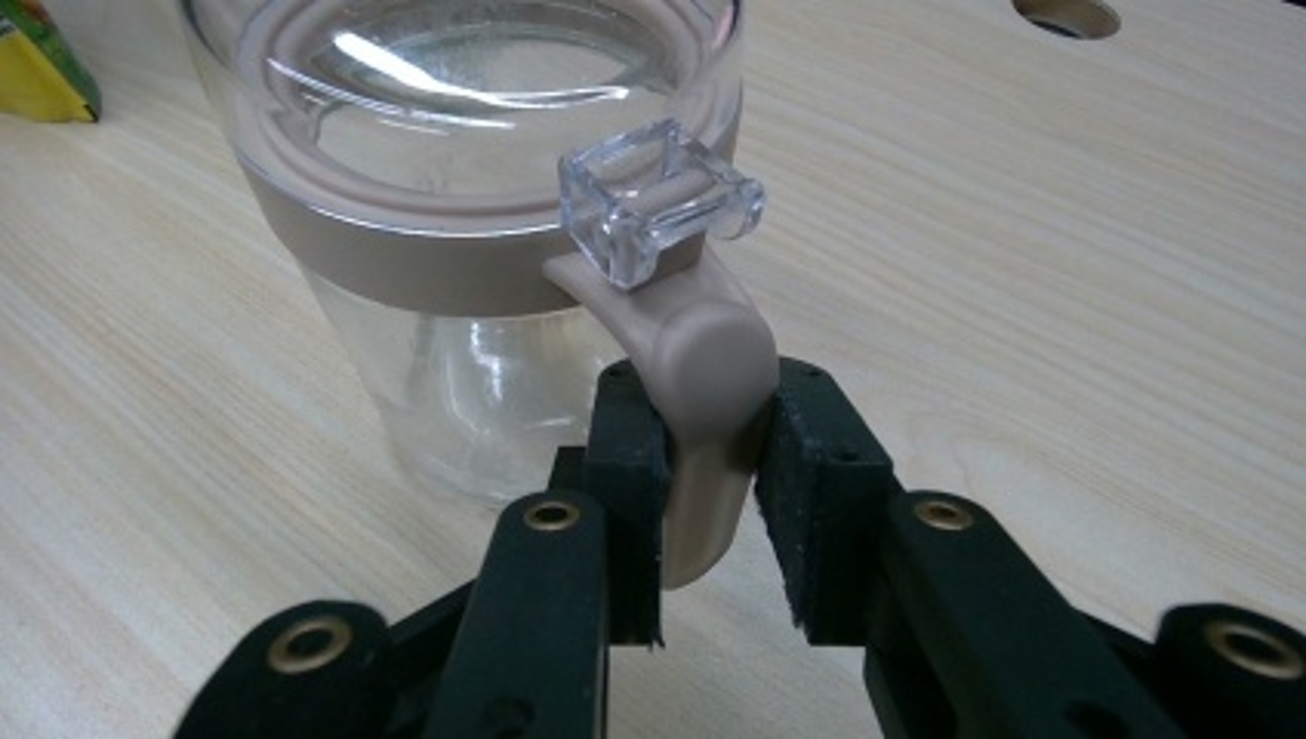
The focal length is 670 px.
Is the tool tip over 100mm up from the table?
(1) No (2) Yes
1
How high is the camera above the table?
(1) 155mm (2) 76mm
1
